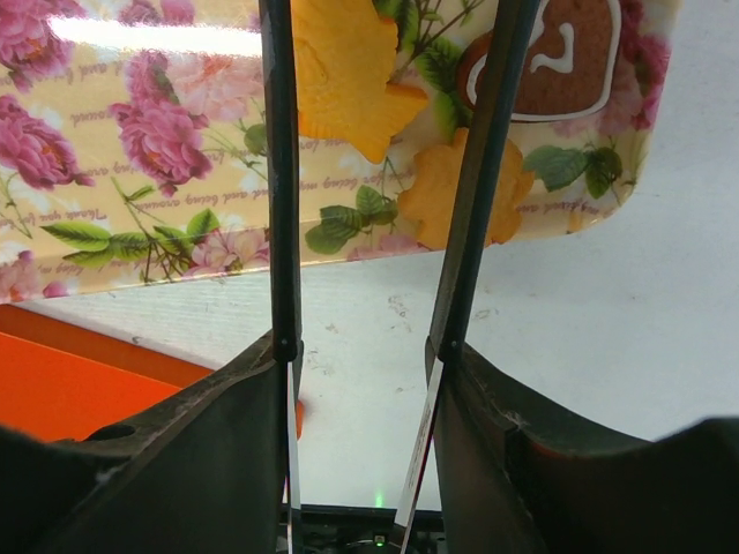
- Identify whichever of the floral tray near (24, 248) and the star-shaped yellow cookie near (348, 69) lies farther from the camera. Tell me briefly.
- The more distant is the floral tray.
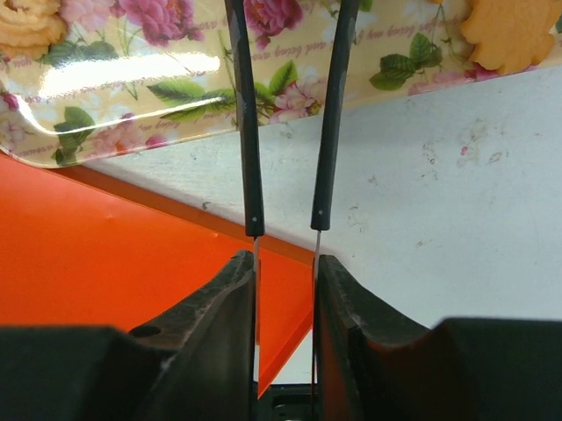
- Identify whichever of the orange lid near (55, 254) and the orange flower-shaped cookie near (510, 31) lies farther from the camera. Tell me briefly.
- The more distant is the orange lid.
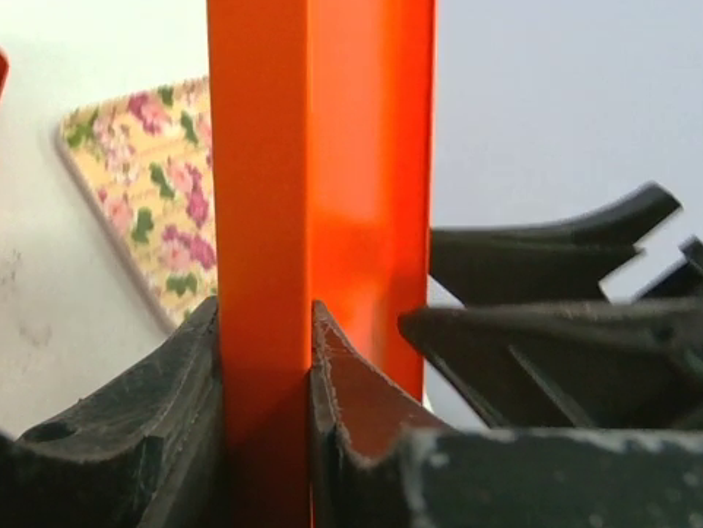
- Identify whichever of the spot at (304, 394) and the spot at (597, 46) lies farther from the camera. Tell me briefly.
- The more distant is the spot at (597, 46).
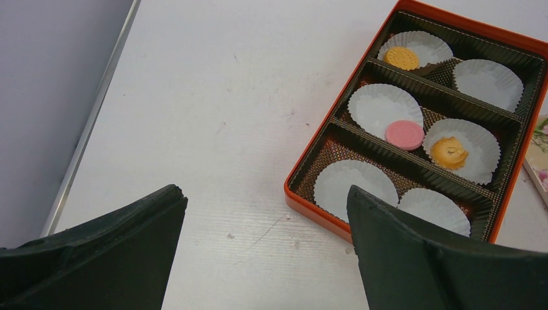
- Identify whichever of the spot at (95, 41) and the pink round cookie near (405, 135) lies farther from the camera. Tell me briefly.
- The more distant is the spot at (95, 41).
